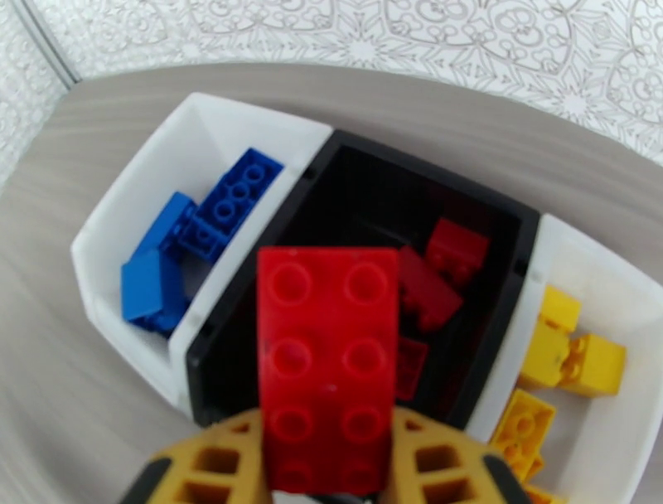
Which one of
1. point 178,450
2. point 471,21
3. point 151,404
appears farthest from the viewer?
point 471,21

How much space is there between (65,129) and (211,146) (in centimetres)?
36.5

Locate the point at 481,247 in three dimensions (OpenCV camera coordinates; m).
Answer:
(0.083, -0.005, 0.172)

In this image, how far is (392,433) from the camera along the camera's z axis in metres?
0.076

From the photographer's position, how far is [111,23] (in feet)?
1.160

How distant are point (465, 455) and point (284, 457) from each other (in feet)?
0.139

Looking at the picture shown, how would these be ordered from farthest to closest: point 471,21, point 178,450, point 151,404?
point 471,21
point 151,404
point 178,450

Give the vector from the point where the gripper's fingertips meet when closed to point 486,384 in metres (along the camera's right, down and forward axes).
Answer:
(0.062, 0.003, 0.031)

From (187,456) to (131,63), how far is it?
0.600m

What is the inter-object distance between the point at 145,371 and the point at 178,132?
16.3 centimetres

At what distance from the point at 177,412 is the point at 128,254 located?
0.118 m

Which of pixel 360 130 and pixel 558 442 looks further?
pixel 360 130

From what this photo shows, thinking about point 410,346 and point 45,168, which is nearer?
point 410,346

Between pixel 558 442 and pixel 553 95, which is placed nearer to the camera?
pixel 558 442

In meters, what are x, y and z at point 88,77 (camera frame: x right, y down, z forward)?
(-0.484, -0.360, 0.488)

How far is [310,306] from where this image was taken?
0.247 feet

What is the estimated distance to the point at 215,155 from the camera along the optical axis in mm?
262

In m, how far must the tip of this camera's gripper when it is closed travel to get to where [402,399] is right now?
0.111

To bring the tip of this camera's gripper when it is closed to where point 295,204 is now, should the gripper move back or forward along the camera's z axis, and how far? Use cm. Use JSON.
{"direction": "forward", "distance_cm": 7.5}

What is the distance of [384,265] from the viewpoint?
0.077m

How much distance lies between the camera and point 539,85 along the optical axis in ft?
0.894

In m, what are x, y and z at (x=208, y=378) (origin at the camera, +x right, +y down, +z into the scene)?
(-0.057, 0.058, 0.151)

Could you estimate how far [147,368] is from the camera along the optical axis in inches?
7.19

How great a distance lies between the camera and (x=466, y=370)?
0.424 feet

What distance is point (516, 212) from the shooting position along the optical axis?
148 mm

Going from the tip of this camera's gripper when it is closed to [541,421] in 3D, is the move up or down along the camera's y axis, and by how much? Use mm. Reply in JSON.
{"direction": "down", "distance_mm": 41}

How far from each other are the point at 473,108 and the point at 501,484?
313 mm
